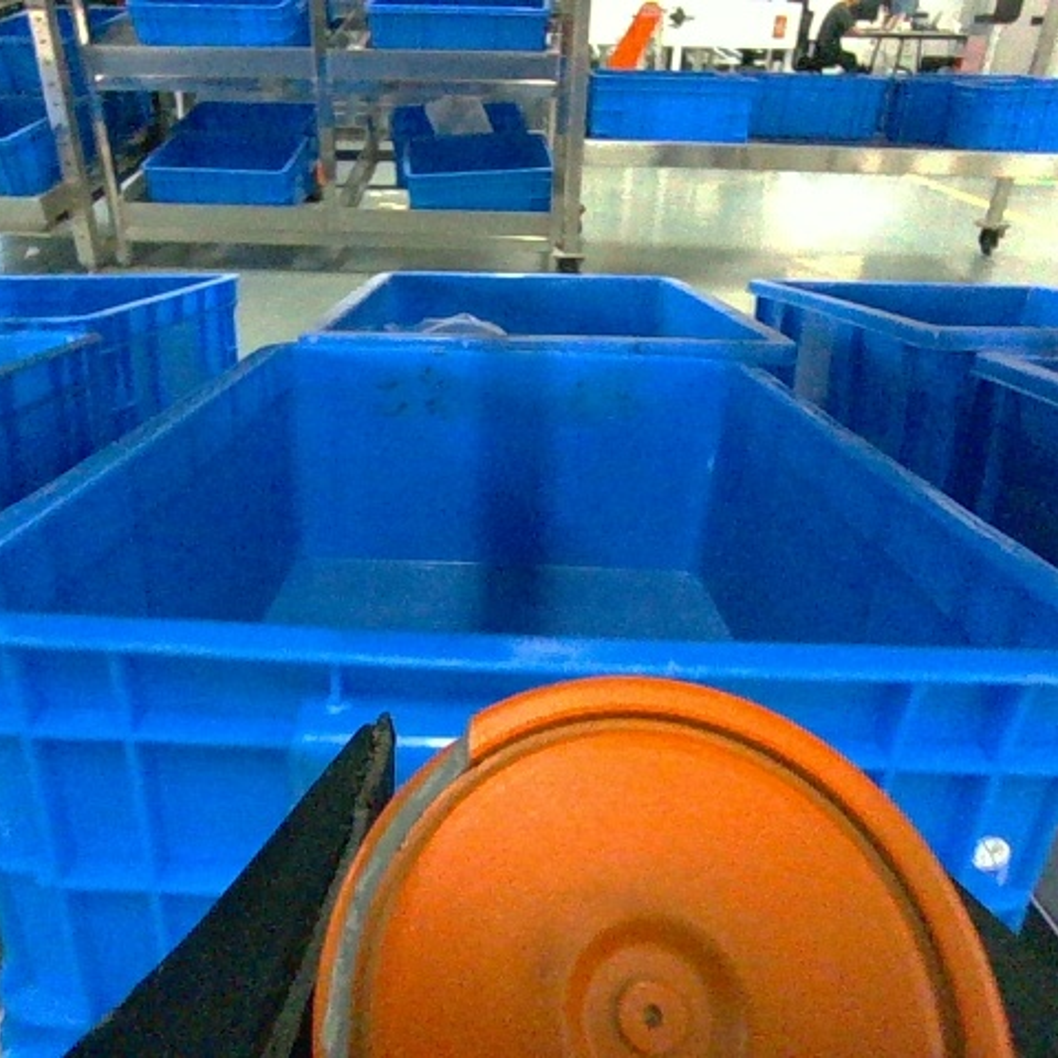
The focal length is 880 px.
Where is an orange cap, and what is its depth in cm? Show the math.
Location: (657, 884)
Edges: (349, 867), (940, 867)
Size in the image = 940 − 349 = 591 px
Actual size ≈ 4.3 cm
Distance = focal length × actual size / size in the image = 880 × 4.3 / 591 = 6.4 cm
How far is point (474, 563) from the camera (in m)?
0.637
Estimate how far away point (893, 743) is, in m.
0.211
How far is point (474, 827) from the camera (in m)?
0.065
